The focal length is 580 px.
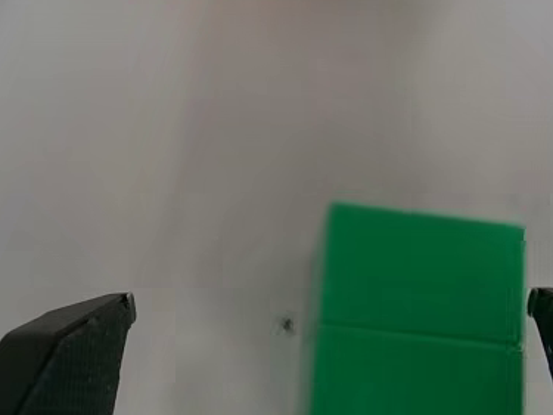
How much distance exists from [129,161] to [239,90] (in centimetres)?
3.0

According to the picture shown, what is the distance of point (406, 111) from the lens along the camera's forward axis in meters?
0.136

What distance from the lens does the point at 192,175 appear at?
13.1 cm

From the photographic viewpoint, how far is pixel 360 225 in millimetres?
96

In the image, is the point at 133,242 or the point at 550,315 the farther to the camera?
the point at 133,242

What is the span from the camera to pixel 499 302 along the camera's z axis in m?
0.091

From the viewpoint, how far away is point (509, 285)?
92 millimetres

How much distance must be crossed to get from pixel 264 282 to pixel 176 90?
4.9 cm

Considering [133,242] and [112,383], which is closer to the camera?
[112,383]

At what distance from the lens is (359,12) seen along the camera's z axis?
0.144 metres

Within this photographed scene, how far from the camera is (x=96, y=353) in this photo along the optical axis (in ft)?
0.277

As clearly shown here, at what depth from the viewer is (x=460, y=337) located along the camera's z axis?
0.089 metres

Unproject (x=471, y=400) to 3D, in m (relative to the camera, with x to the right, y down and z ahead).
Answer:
(0.030, 0.030, 0.086)

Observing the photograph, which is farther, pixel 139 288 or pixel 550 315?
pixel 139 288

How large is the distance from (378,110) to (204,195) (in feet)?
0.146

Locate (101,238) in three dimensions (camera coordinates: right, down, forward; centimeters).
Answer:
(-3.7, 0.7, 12.5)

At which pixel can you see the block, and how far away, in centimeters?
(418, 358), 8.8 centimeters
